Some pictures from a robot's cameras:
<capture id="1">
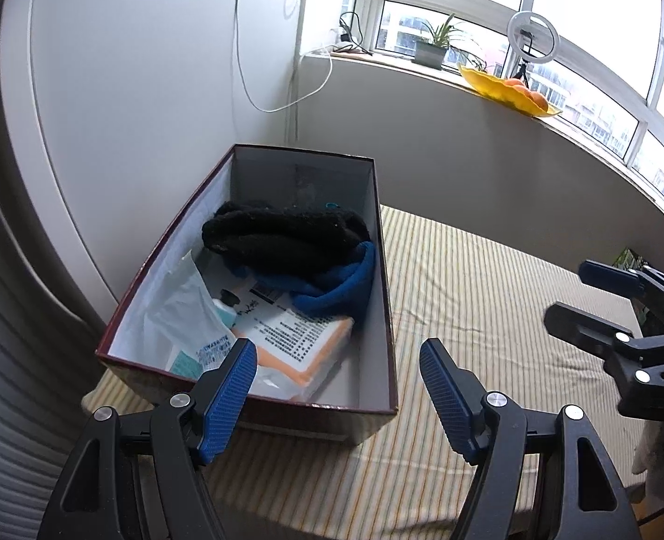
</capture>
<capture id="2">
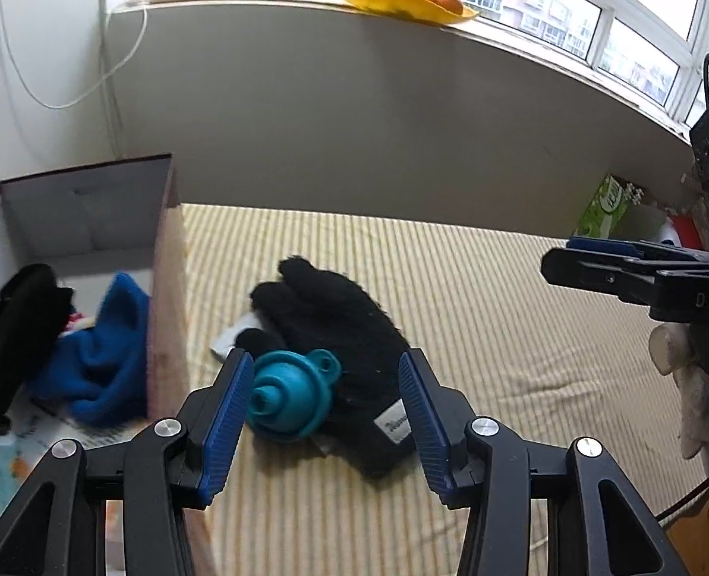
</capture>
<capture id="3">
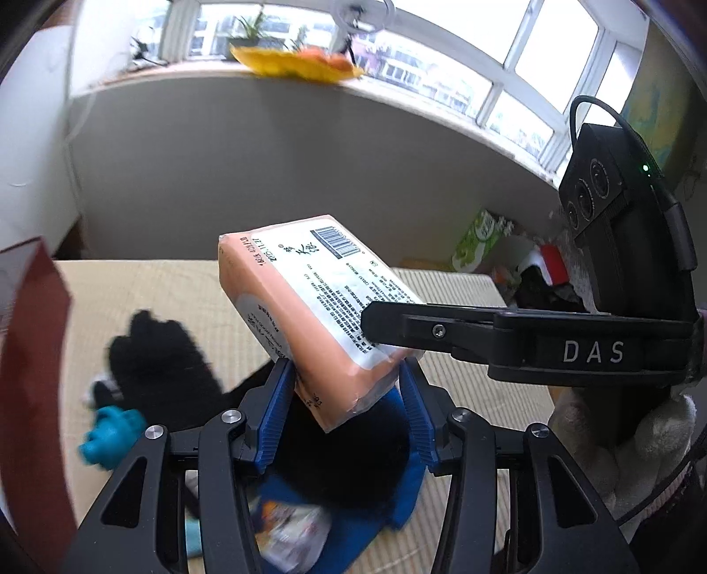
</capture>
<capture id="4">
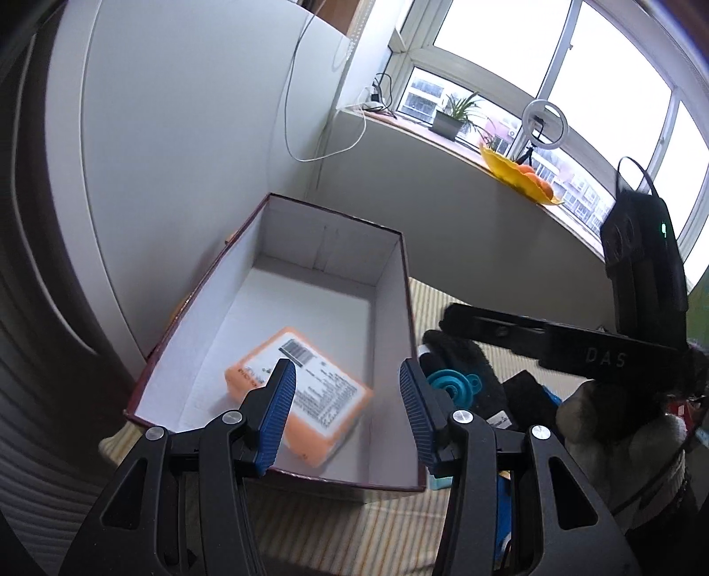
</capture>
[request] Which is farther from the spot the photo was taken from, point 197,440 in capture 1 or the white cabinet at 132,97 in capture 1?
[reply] the white cabinet at 132,97 in capture 1
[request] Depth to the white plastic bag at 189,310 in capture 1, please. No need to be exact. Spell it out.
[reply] eighteen centimetres
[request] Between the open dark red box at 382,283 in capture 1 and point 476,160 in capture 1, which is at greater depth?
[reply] point 476,160 in capture 1
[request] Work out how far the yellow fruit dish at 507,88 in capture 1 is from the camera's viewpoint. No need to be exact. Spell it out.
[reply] forty-six centimetres
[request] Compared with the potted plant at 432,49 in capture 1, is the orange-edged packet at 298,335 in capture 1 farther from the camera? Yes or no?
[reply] no
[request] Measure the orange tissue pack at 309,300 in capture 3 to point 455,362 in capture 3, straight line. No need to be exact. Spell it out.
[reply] twenty-six centimetres
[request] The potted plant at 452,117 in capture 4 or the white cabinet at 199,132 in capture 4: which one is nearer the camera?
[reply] the white cabinet
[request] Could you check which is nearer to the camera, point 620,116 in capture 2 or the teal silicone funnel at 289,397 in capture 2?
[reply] the teal silicone funnel at 289,397 in capture 2
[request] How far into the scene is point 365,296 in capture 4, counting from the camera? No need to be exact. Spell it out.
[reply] thirty-nine centimetres
